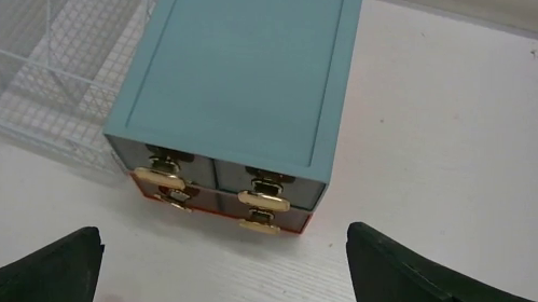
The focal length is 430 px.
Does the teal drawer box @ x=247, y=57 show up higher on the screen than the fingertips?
Yes.
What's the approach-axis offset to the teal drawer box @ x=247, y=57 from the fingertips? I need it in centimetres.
20 centimetres ahead.
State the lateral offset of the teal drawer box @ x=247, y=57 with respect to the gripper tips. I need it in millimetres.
Around 13 millimetres to the right.
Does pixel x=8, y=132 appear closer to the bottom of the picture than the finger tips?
No.
